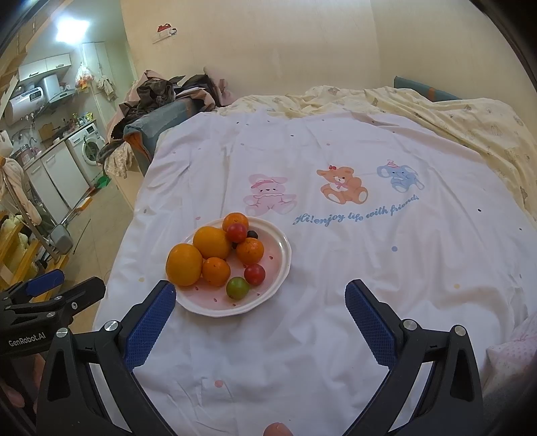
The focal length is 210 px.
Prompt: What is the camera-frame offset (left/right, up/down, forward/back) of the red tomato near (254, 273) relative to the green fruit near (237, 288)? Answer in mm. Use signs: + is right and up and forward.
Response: (23, 18, 15)

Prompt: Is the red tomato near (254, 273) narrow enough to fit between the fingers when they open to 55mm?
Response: yes

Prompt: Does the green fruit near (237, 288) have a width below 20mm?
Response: no

